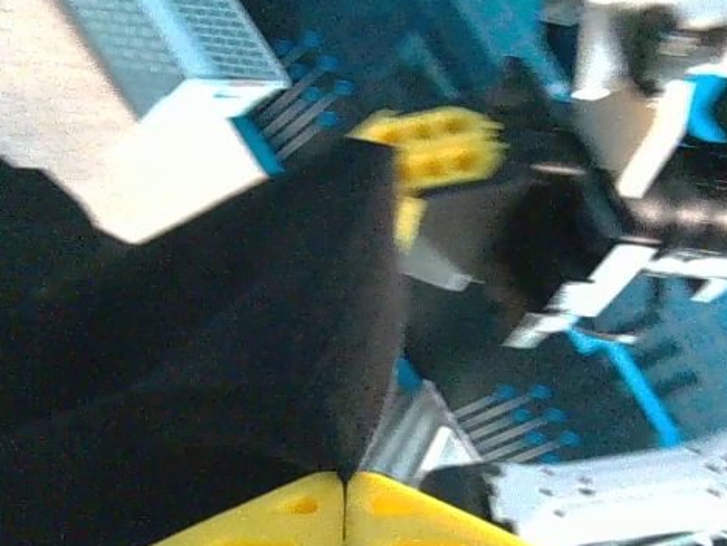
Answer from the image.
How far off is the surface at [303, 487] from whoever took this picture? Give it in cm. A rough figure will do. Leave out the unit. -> 8
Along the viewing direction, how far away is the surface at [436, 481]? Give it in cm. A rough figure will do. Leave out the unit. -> 50
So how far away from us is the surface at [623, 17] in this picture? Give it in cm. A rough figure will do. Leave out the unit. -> 18
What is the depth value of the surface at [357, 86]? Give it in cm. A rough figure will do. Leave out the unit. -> 76
